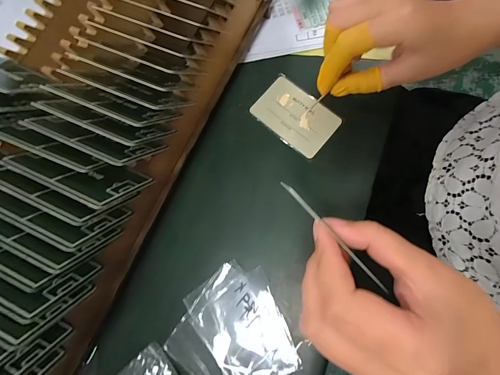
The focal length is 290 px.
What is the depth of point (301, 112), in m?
0.302
